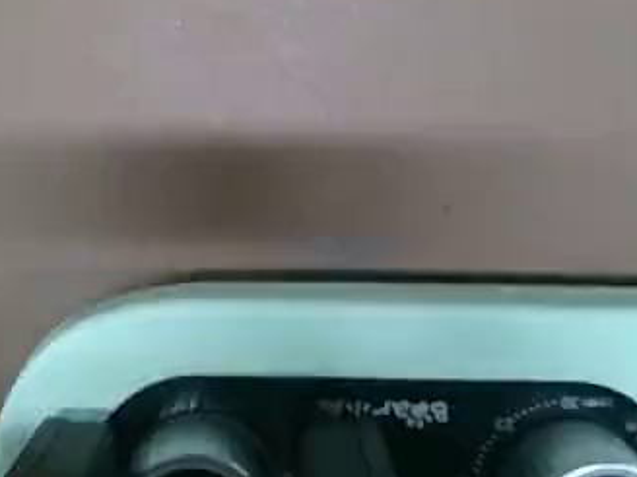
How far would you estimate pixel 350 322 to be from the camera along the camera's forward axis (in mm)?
171

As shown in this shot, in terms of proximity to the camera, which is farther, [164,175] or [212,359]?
[164,175]

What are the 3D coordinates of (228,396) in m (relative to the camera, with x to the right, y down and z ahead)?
(-0.021, 0.036, 0.171)

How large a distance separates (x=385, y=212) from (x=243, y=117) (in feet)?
0.163

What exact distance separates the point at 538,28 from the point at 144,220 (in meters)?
0.126

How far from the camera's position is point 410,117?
0.714ft

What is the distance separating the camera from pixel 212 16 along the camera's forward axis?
208mm

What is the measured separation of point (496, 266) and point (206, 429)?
10.5 centimetres

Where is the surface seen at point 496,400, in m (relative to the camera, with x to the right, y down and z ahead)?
(0.040, 0.037, 0.176)

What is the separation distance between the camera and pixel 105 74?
208mm

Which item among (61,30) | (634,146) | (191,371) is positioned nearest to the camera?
(191,371)

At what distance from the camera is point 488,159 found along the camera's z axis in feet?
0.728

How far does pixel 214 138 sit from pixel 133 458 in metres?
0.093

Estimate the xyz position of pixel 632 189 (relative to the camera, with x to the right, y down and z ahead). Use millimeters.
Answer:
(91, -15, 227)

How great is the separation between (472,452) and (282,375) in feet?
0.156

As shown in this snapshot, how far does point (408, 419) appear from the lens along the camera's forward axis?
175mm

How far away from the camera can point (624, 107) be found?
223 mm

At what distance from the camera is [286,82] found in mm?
213

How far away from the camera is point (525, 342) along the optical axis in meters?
0.175

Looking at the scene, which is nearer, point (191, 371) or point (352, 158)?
point (191, 371)

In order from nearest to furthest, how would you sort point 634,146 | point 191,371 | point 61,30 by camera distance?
point 191,371 < point 61,30 < point 634,146

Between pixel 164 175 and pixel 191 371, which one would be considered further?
pixel 164 175

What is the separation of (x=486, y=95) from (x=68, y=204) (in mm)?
124
